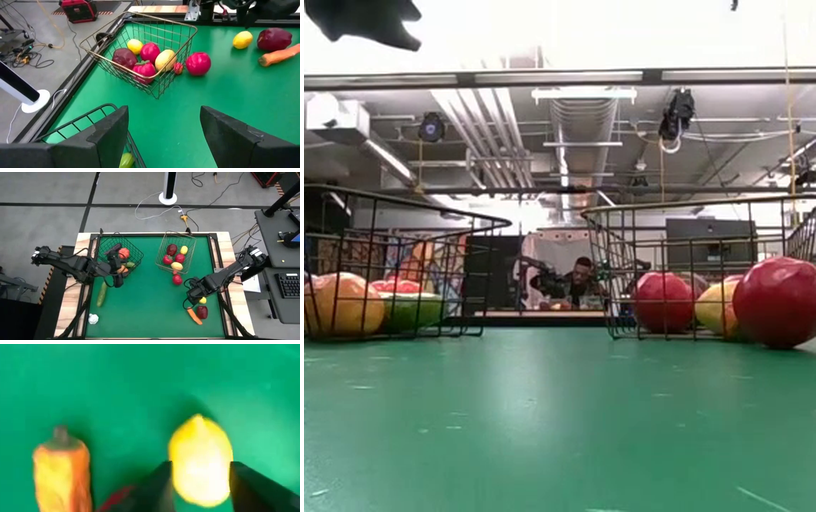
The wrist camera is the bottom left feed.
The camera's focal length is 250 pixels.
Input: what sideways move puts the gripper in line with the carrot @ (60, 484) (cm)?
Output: 9.7cm left, more or less.
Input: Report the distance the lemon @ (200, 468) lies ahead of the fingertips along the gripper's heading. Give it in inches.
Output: 1.9in or so.
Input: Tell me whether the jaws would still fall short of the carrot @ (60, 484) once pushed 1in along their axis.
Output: yes
